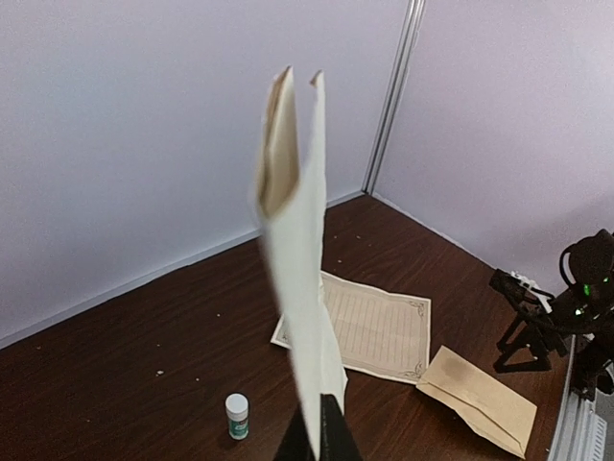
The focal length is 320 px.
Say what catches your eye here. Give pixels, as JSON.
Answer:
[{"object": "folded pale sheet", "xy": [298, 250]}]

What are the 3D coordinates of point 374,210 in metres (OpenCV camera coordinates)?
(0.162, -0.082, 0.881)

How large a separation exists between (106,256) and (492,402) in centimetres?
68.1

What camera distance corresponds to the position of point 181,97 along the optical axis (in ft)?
1.430

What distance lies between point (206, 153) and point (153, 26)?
0.778ft

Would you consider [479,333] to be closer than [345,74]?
Yes

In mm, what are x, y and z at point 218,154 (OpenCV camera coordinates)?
(-174, -154, 545)

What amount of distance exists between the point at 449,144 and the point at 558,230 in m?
0.367

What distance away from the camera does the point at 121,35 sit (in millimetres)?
315

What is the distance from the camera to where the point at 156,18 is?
1.107 feet

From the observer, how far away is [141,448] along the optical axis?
298mm

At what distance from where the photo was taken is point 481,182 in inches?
30.14

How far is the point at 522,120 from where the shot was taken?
0.636 metres

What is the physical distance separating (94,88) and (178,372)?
40.5cm

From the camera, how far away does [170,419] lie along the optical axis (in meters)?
0.341

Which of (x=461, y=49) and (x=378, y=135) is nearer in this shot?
(x=461, y=49)

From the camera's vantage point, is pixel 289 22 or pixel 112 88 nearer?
pixel 112 88

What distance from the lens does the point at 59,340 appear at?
1.243ft
